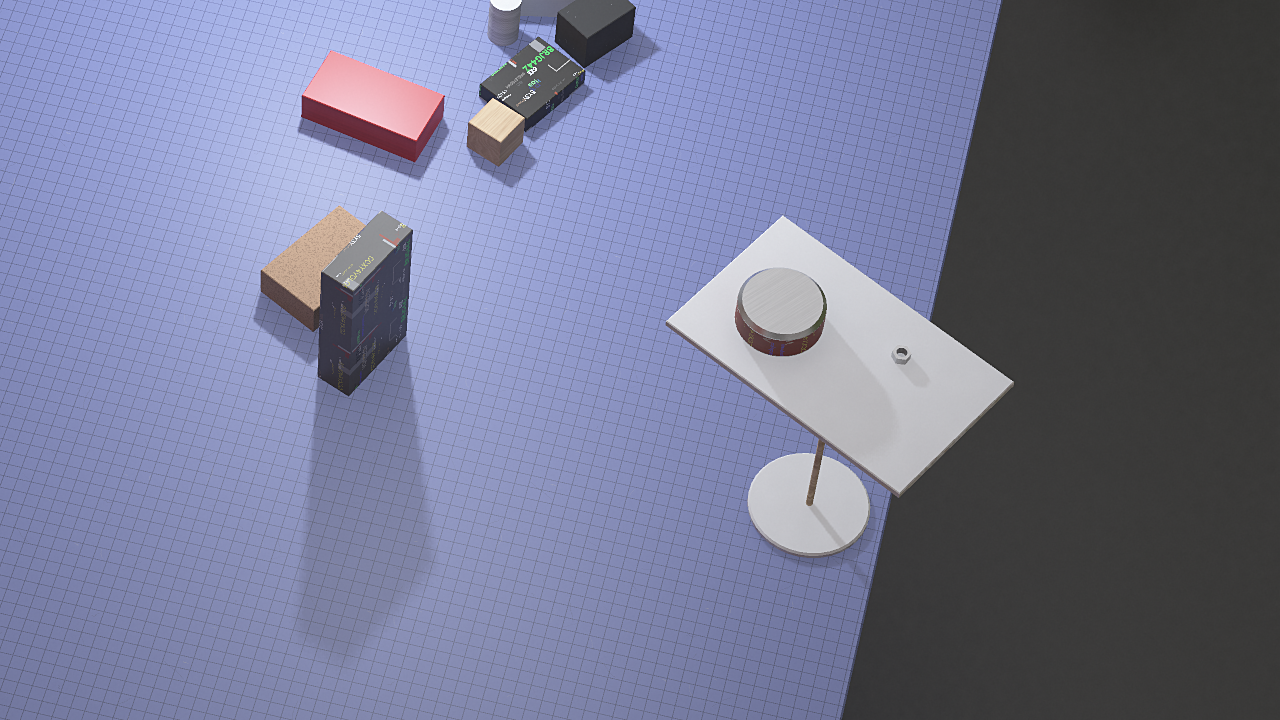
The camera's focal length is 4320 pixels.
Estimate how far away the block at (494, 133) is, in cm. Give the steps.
Physical size ≈ 5.8 cm
Edge pixels: (480, 155), (510, 109)
Apparent size = √((510 - 480)² + (155 - 109)²) = 55 px
Distance from the camera = focal length × physical size / apparent size = 4320 × 5.8 / 55 = 455.6 cm
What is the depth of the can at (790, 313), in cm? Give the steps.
Physical size ≈ 8.4 cm
Edge pixels: (737, 303), (824, 320)
Apparent size = √((824 - 737)² + (320 - 303)²) = 89 px
Distance from the camera = focal length × physical size / apparent size = 4320 × 8.4 / 89 = 407.7 cm
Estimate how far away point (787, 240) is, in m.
4.16
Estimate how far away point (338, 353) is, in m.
4.29
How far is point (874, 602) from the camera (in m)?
5.21
